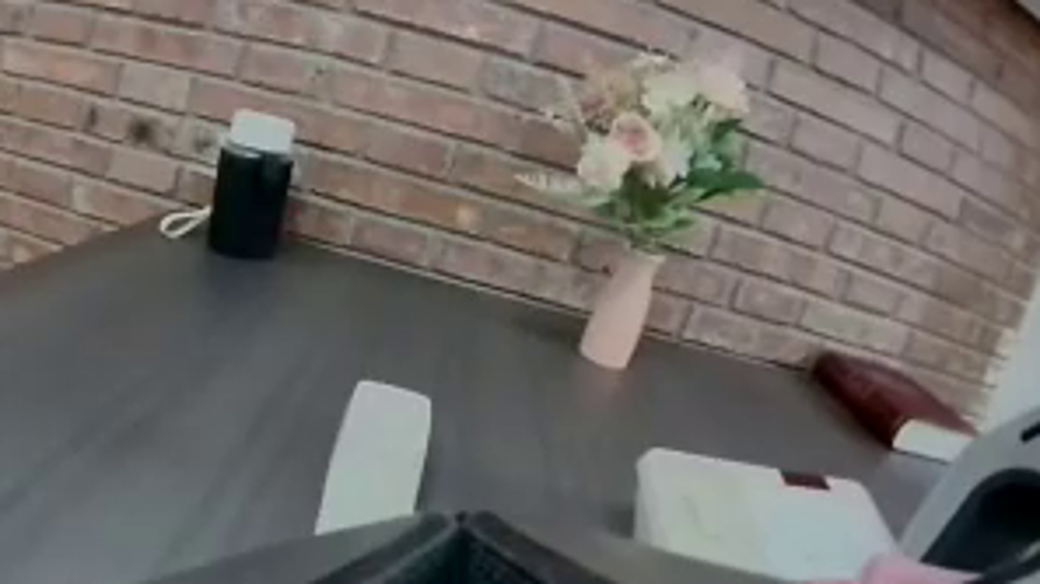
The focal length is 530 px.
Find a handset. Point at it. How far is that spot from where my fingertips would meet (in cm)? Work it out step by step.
Where the fingertips would meet: at (483, 488), depth ≈ 11.0 cm
Handset: at (369, 449), depth ≈ 25.6 cm
Ahead = object depth − fingertip depth = 25.6 − 11.0 = 14.6 cm
Right of the fingertips ≈ -4.7 cm
Down from the fingertips ≈ 5.0 cm
Total distance = √(ahead² + right² + down²) = √(14.6² + (-4.7)² + 5.0²) = 16.1 cm
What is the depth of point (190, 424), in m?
0.289
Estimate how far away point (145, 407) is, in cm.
28.9
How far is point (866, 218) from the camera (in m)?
0.654
